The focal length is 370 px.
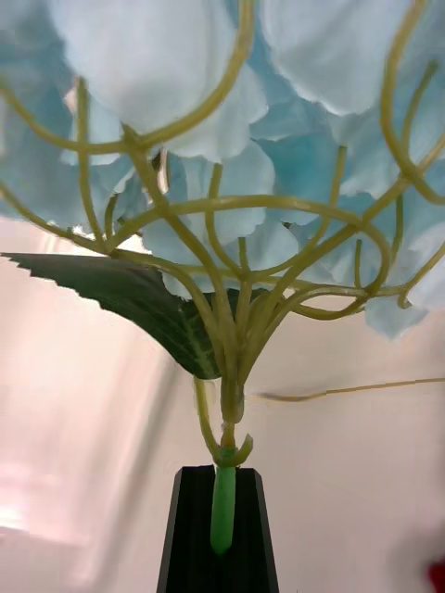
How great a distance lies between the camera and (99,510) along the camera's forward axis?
0.309 metres

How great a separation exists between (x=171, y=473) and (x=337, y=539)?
0.163 metres

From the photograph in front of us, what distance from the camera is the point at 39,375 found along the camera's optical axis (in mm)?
303

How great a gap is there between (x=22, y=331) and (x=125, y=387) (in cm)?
9.8

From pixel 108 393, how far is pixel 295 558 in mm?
222

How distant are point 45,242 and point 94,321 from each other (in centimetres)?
7.8

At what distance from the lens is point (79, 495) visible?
1.001 feet

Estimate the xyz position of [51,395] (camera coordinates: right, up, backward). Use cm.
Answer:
(-14.2, -8.3, -30.4)

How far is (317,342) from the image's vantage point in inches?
12.87

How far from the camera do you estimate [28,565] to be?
306 millimetres

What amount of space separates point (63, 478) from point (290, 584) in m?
0.221

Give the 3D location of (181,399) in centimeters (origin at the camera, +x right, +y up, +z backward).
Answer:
(-3.4, -9.0, -31.8)

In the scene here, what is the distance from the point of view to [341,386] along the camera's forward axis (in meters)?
0.328

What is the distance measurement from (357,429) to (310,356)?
3.15 inches

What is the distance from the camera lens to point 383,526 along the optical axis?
0.327 metres

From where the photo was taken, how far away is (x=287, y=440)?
323 millimetres

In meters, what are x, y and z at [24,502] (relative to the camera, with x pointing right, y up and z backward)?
(-0.164, -0.173, -0.300)

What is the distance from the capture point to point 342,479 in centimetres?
32.6
